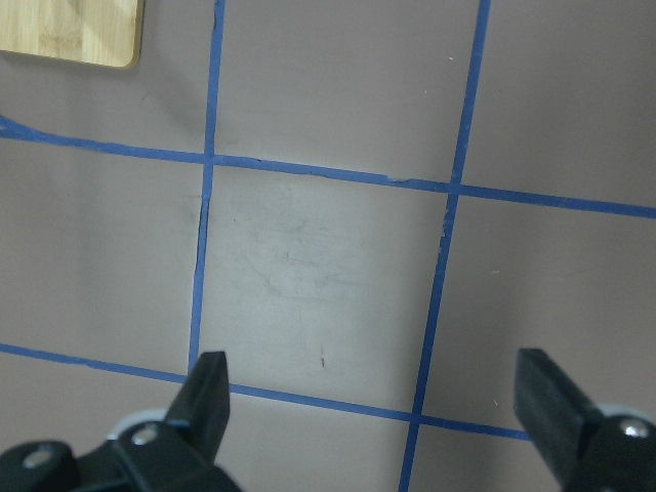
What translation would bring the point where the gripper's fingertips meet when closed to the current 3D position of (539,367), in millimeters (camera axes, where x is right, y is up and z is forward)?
(43, 6, -30)

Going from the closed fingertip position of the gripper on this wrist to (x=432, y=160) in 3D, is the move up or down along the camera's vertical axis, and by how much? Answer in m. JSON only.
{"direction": "up", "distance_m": 0.118}

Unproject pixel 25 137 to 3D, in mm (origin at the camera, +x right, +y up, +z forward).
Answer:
(-317, 109, 487)

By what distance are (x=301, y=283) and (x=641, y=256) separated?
320 millimetres

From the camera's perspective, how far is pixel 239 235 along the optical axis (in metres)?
0.481

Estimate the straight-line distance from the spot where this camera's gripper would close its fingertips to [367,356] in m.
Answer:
0.338

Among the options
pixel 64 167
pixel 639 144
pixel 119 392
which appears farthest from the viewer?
pixel 119 392

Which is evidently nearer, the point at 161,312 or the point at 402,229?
the point at 402,229

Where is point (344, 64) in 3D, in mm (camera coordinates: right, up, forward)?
(8, 167, 442)

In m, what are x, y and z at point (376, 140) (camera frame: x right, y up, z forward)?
(0.038, 0.098, 0.450)

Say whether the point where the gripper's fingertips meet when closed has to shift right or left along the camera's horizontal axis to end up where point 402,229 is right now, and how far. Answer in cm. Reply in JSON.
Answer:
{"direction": "right", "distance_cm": 5.2}

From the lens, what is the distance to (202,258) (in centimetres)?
48.9

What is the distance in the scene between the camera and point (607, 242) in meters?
0.443

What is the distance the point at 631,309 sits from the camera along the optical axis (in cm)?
45.1

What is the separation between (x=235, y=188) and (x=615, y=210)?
0.357m

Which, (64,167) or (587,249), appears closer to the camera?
(587,249)

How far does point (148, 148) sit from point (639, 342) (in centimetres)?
51.2

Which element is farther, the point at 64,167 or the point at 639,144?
the point at 64,167

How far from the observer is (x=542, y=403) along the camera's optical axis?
0.125m

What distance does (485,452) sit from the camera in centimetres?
49.2

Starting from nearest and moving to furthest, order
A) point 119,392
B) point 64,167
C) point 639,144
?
1. point 639,144
2. point 64,167
3. point 119,392

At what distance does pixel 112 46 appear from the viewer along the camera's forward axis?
0.454 meters

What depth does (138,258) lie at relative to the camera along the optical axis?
497 mm

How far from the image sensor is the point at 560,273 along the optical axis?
1.485 ft

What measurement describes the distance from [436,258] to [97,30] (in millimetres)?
389

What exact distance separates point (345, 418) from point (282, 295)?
0.147m

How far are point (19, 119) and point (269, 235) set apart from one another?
0.280 m
